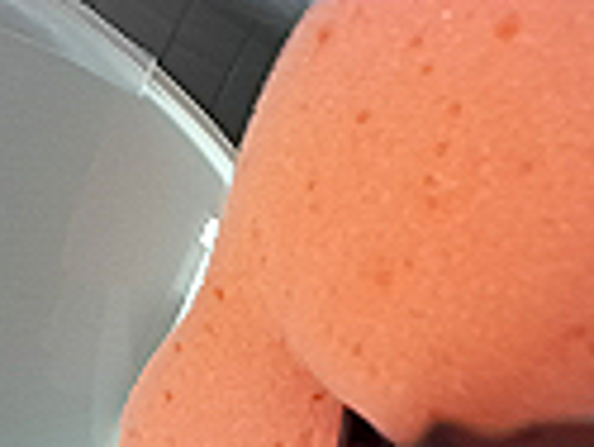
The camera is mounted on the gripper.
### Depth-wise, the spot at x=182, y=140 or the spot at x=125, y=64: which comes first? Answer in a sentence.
It looks like the spot at x=125, y=64 is nearer.

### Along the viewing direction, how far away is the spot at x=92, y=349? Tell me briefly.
Looks like 25.7 cm.

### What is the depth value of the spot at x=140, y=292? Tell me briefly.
26.1 cm or so.

